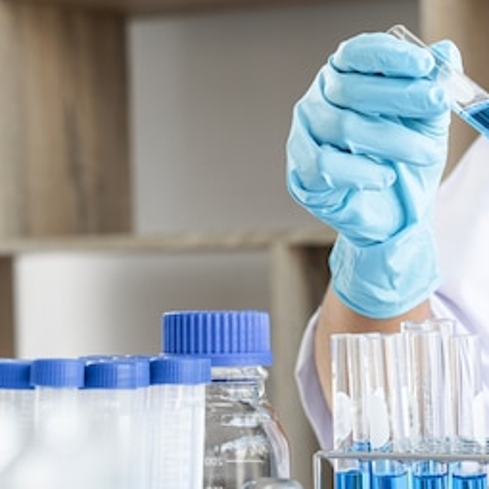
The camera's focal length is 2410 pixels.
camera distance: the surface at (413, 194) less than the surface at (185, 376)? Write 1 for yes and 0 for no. 0
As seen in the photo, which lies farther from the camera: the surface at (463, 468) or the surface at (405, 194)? the surface at (405, 194)
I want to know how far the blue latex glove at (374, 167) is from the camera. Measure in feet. 4.7 feet
